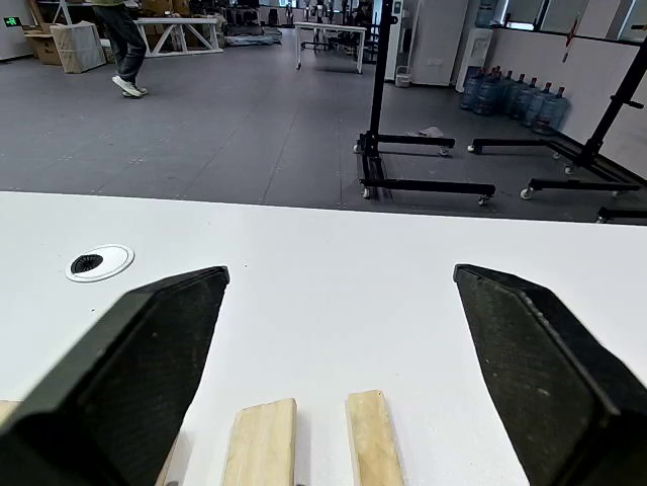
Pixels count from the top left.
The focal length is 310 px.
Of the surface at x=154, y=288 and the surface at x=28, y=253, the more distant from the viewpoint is the surface at x=28, y=253.
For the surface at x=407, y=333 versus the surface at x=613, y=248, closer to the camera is the surface at x=407, y=333.
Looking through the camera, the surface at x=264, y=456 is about 173 mm away.
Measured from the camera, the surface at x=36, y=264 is 311 mm away.
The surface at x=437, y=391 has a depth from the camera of 231 mm.
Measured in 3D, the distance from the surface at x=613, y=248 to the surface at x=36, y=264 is 668 mm.
